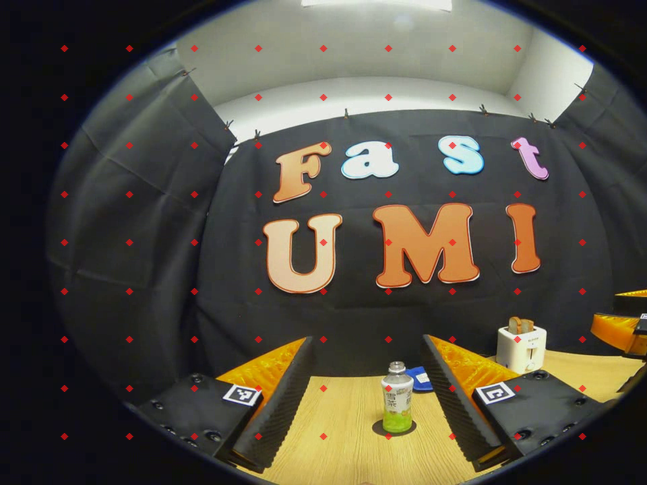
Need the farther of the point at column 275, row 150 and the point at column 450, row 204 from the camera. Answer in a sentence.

In this photo, of the point at column 275, row 150 and the point at column 450, row 204, the more distant one is the point at column 275, row 150.

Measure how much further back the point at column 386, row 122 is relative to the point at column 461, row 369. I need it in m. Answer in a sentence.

Subtracting the depth of the point at column 461, row 369 from that of the point at column 386, row 122 gives 0.892 meters.

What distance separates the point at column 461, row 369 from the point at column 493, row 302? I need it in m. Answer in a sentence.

From the point at column 461, row 369 to the point at column 493, row 302 it is 0.685 meters.

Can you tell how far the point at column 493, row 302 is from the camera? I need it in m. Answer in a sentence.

In this image, the depth of the point at column 493, row 302 is roughly 0.533 meters.

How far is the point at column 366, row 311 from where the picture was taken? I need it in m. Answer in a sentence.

The camera is separated from the point at column 366, row 311 by 0.635 meters.

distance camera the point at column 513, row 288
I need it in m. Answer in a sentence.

The point at column 513, row 288 lies at roughly 0.512 meters from the camera.

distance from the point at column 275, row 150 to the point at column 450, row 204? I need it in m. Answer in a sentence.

The actual distance between the point at column 275, row 150 and the point at column 450, row 204 is close to 0.973 meters.

